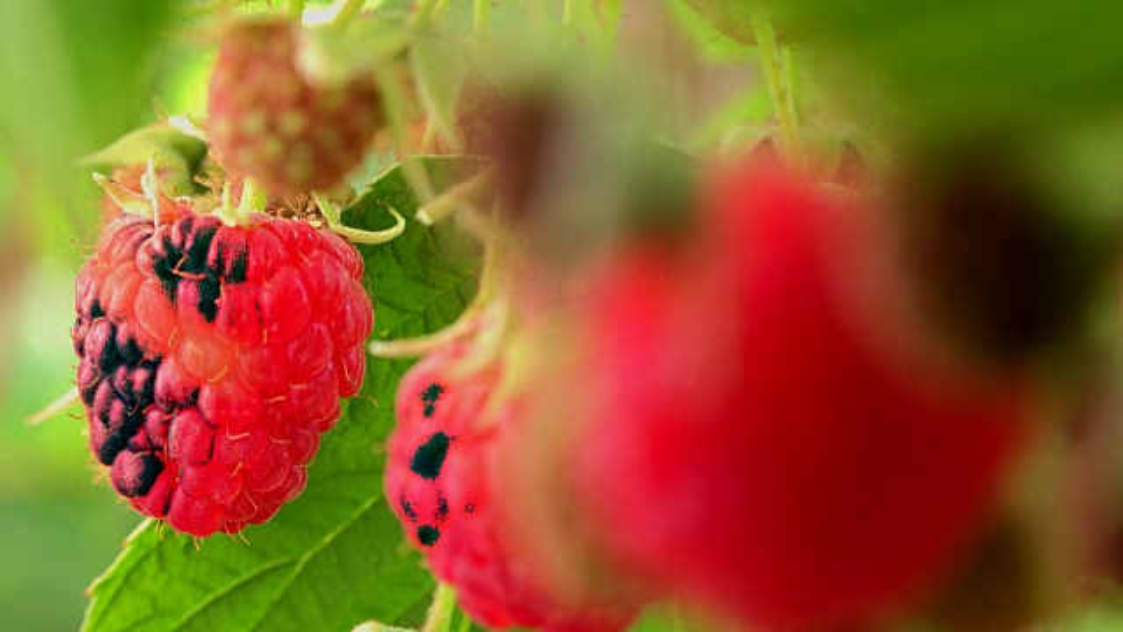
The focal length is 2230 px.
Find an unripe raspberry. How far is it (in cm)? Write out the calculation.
Pixel: (285, 113)
Edges: (218, 53), (351, 169)
Size in the image = √((351 − 218)² + (169 − 53)²) = 176 px
Actual size ≈ 1.1 cm
Depth = focal length × actual size / size in the image = 2230 × 1.1 / 176 = 13.9 cm
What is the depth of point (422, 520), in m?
0.17
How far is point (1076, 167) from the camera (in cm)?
6.8
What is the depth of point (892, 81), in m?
0.07
